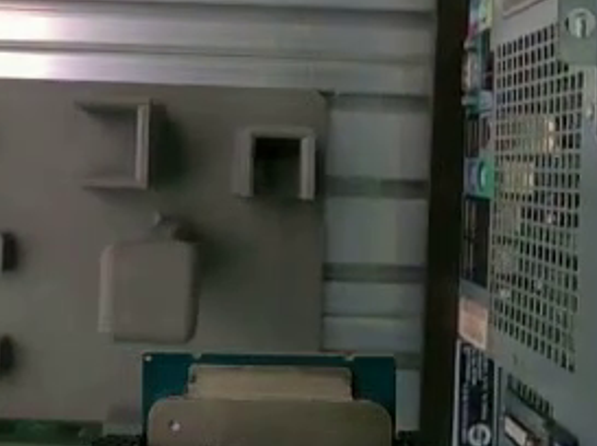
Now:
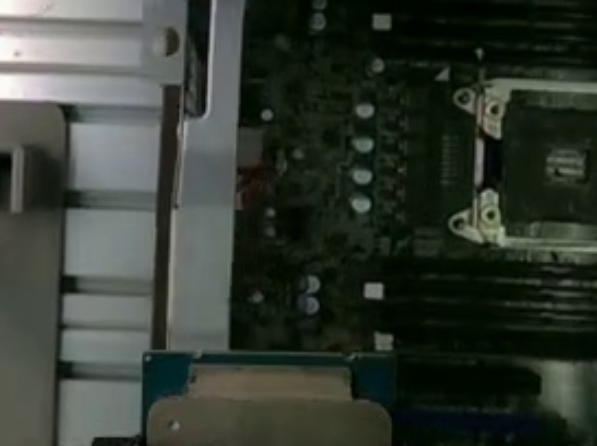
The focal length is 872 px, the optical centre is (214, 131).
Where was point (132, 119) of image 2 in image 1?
[391, 107]
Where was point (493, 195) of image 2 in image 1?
out of view
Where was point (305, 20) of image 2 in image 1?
hidden
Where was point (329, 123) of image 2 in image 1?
out of view
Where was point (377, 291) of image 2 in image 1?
out of view
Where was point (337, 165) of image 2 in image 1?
out of view
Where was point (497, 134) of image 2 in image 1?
out of view
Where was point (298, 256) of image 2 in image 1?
hidden
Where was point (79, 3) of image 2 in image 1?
out of view
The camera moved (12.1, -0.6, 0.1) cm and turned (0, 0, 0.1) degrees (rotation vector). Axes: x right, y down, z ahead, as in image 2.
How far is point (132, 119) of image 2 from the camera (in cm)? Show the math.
Match in image 1: (391, 107)
Lens distortion: small
Without the rotation = (391, 107) rotated by (0, 0, -0.1) degrees = (391, 107)
Shift in x = 391 - 132 = 259 px
Pixels from centre = 391 - 214 = 177 px
Depth = (focal length × move right - pixels from centre × move ahead) / shift = (872 × 12.1 - 177 × 0.1) / 259 = (10551.2 - 17.7) / 259 = 10533.5 / 259 = 40.7 cm
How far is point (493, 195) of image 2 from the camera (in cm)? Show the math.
Match in image 1: out of view, so can't triangulate
Depth by eye ≈ 38.3 cm
